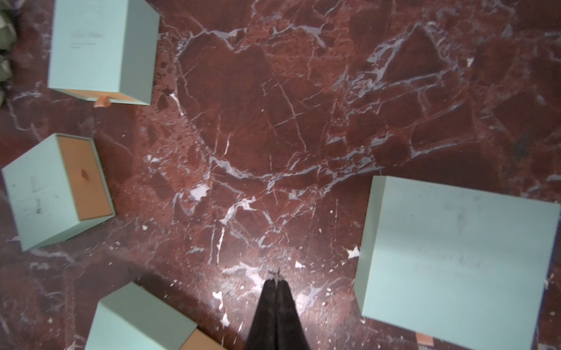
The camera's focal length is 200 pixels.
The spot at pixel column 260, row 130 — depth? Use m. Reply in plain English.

The distance from the camera to the spot at pixel column 260, row 130 is 0.189 m.

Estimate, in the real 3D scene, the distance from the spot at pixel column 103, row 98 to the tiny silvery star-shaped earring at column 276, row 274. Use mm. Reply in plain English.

The 3D distance between the spot at pixel column 103, row 98 and the tiny silvery star-shaped earring at column 276, row 274 comes to 243 mm.

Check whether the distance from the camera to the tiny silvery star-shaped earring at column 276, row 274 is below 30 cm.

yep

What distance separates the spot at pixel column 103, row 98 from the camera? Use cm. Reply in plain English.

The spot at pixel column 103, row 98 has a depth from the camera of 20.6 cm.

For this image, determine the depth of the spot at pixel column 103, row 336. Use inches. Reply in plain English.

In camera coordinates, the spot at pixel column 103, row 336 has a depth of 7.4 in.

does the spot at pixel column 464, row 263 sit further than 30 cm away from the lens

nope

